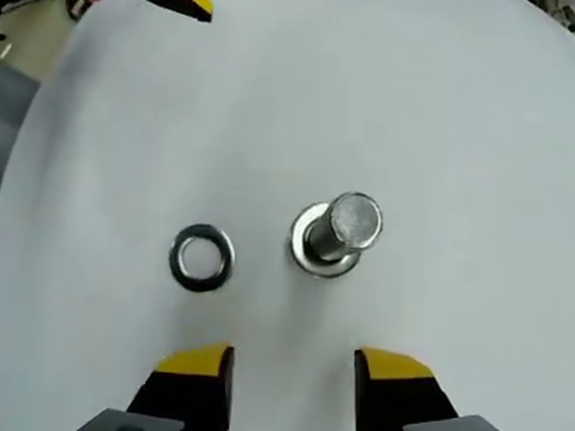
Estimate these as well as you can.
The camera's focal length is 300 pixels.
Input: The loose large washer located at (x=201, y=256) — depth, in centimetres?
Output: 15.2 centimetres
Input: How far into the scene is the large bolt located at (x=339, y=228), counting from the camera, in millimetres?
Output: 89 millimetres
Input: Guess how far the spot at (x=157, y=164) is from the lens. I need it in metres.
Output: 0.161 metres
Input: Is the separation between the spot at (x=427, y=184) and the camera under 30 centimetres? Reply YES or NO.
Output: YES
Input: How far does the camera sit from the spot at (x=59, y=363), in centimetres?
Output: 13.3 centimetres
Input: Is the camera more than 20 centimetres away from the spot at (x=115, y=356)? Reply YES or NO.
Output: NO
